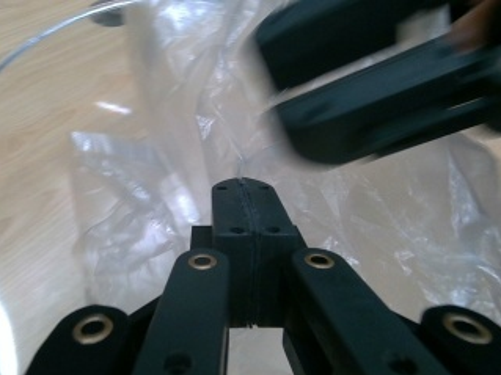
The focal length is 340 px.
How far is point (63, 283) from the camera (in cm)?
23.3
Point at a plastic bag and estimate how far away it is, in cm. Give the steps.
Location: (402, 211)
Opposite edges: (75, 144), (498, 184)
Size in the image = sqrt((498 - 75)**2 + (184 - 144)**2) = 425 px
Actual size ~ 38.9 cm
Depth = focal length * actual size / size in the image = 340 * 38.9 / 425 = 31.1 cm
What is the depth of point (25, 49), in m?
0.34
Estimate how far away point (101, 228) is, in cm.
25.4
